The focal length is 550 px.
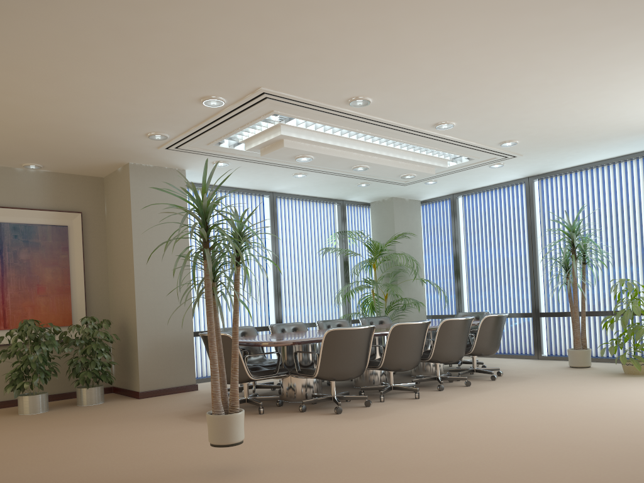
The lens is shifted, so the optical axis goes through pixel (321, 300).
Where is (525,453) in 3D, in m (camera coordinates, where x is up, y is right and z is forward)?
(-1.04, 1.39, 3.80)

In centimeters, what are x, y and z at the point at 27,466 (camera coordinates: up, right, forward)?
(-123, -218, 410)

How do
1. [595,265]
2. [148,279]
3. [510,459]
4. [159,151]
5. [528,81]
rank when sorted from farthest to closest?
[595,265] → [148,279] → [159,151] → [528,81] → [510,459]

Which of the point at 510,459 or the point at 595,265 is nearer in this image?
the point at 510,459

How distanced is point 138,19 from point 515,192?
7398mm

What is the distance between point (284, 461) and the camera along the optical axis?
3.88 m

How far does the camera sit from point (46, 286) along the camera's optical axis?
23.8ft

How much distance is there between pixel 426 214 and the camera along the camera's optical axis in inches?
435

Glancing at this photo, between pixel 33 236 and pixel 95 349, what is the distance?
185 centimetres

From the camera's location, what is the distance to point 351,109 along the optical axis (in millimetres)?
5608

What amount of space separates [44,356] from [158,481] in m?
3.53

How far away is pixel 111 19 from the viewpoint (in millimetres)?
3670

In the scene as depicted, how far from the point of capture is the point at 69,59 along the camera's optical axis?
4209 millimetres

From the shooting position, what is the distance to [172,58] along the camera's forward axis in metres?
4.29

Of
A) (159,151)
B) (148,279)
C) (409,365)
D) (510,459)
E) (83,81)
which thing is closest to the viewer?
(510,459)

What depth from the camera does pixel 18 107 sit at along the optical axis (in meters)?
5.12

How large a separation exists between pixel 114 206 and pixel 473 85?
4.95 metres

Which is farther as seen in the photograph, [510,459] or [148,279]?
[148,279]

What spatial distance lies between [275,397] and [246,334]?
1494 millimetres

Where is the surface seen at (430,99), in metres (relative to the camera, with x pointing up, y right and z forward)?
(1.97, 1.06, 5.44)

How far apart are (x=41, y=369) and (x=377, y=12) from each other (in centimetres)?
533

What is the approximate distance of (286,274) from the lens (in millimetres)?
9658

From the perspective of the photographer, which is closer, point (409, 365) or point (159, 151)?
point (409, 365)
